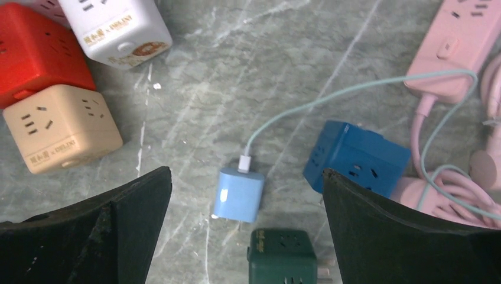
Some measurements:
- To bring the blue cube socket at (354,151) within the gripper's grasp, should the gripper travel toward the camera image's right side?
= yes
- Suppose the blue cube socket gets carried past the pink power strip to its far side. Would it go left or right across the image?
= right
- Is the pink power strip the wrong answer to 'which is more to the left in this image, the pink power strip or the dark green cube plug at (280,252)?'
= yes
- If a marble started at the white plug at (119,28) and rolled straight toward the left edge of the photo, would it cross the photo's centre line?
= no
